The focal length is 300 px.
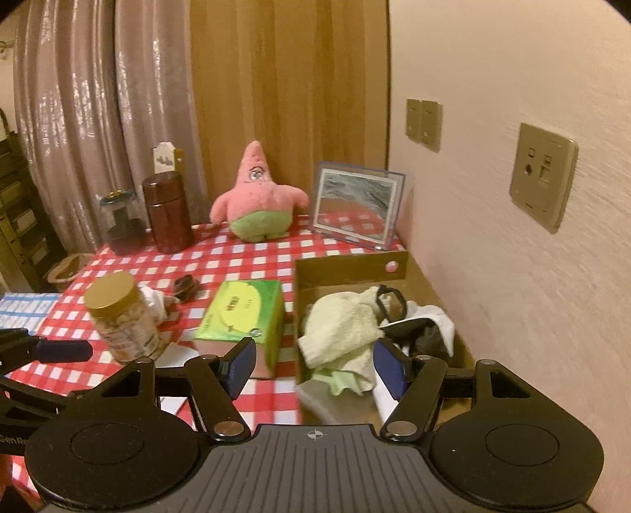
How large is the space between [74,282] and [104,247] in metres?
0.18

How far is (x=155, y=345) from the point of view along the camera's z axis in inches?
16.50

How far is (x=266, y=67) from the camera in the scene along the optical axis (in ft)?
1.98

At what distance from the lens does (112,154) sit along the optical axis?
1371 millimetres

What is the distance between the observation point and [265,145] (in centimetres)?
72.4

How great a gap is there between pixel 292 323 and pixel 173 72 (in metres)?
1.59

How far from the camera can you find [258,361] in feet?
1.21

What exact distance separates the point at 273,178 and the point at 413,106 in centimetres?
42.1

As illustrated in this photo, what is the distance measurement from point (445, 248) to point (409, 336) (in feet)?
0.62

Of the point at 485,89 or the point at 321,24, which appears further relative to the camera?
the point at 321,24

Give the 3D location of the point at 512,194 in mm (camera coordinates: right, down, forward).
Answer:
(222, -88, 270)

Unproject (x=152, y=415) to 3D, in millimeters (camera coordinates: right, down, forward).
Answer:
(-42, 37, 61)

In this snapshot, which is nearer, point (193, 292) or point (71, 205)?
point (193, 292)

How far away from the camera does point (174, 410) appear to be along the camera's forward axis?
0.34 metres

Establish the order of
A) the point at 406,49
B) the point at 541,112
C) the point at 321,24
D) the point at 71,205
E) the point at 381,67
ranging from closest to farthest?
the point at 541,112, the point at 406,49, the point at 321,24, the point at 381,67, the point at 71,205

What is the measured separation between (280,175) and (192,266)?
34.1cm

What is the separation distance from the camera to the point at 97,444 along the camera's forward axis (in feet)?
0.14

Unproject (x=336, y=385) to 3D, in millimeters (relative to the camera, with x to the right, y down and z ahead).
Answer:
(24, 131, 324)

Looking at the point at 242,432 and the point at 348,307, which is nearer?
the point at 242,432

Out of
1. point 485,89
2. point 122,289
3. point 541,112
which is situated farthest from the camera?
point 122,289

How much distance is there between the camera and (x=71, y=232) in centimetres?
169.2

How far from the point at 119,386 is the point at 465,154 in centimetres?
46.0

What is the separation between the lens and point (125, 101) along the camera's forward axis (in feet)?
4.11
